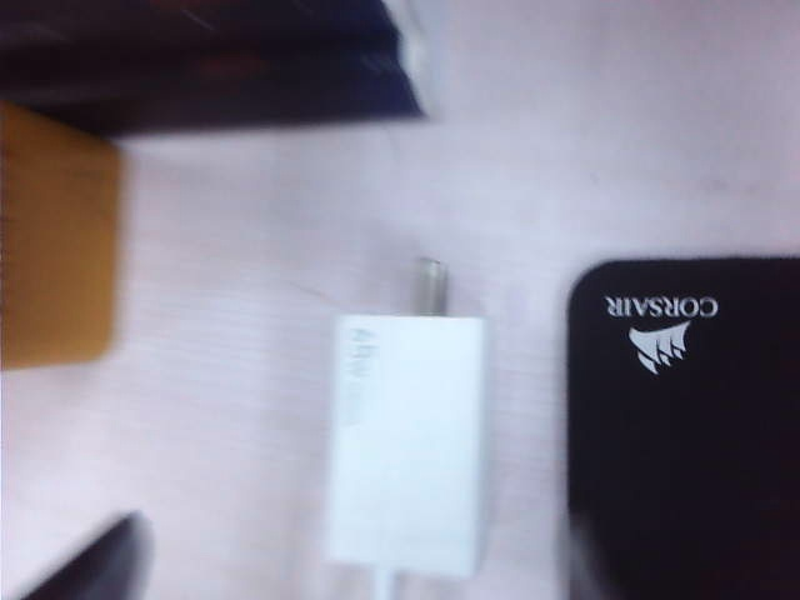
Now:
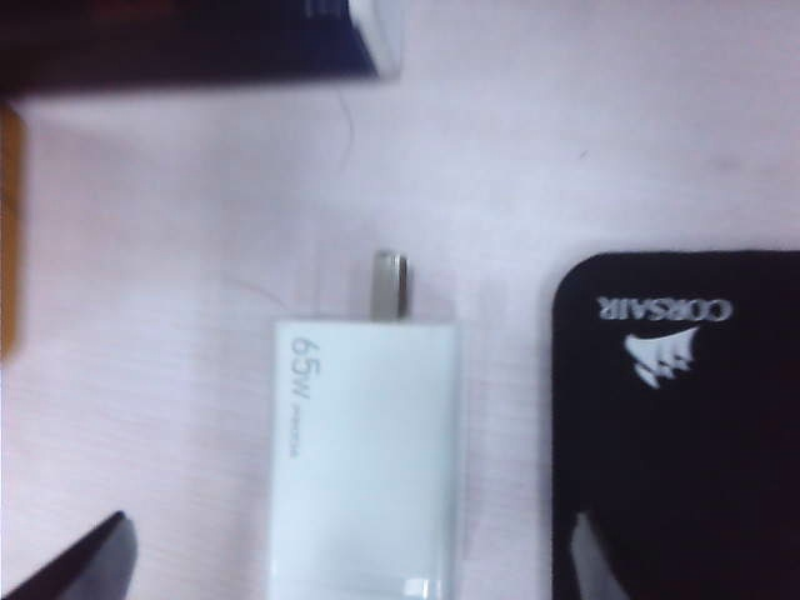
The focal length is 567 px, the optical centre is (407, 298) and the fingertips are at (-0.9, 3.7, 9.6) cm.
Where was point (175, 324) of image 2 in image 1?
[246, 323]
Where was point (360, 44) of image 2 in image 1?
[409, 91]
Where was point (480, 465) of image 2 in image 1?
[506, 444]
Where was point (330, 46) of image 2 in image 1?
[384, 93]
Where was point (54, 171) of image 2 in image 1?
[144, 197]
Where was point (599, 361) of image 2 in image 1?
[607, 353]
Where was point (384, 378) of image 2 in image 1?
[427, 360]
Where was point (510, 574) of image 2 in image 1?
[530, 537]
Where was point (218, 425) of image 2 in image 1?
[282, 409]
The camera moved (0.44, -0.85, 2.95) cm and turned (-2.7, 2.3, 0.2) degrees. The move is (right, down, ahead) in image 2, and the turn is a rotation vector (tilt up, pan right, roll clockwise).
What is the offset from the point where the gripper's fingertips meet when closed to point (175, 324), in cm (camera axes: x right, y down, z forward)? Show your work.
Same point in image 1: (246, 323)
Lens distortion: small
Without the rotation = (246, 323) rotated by (2.7, -2.3, -0.2) degrees = (221, 297)
Shift in x = 221 - 175 = 46 px
Pixels from centre = 221 - 407 = -186 px
Depth = (focal length · move right - pixels from centre · move ahead) / shift = (567 · 0.44 - (-186) · 2.95) / 46 = (249.48 - (-548.7)) / 46 = 798.18 / 46 = 17.4 cm
Right of the camera = (x - centre x) · depth / focal length = (175 - 407) · 17.4 / 567 = -7.1 cm
Down from the camera = (y - centre y) · depth / focal length = (324 - 298) · 17.4 / 567 = 0.8 cm
From the fingertips = (right, down, depth) - fingertips = (-7.1, 0.8, 17.4) - (-0.9, 3.7, 9.6) = (-6.2, -2.9, 7.8) cm
Between the fingers? no
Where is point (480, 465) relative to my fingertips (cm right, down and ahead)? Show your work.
Same point in image 1: (506, 444)
Lens distortion: small
Without the rotation = (506, 444) rotated by (2.7, -2.3, -0.2) degrees = (482, 415)
Shift in y = 415 - 465 = -50 px
Pixels from centre = 415 - 298 = 117 px
Depth = (focal length · move down - pixels from centre · move ahead) / shift = (567 · (-0.85) - 117 · 2.95) / (-50) = (-481.95 - 345.15) / (-50) = -827.1 / (-50) = 16.5 cm
Right of the camera = (x - centre x) · depth / focal length = (480 - 407) · 16.5 / 567 = 2.1 cm
Down from the camera = (y - centre y) · depth / focal length = (465 - 298) · 16.5 / 567 = 4.9 cm
From the fingertips = (right, down, depth) - fingertips = (2.1, 4.9, 16.5) - (-0.9, 3.7, 9.6) = (3.0, 1.2, 6.9) cm
Between the fingers? no
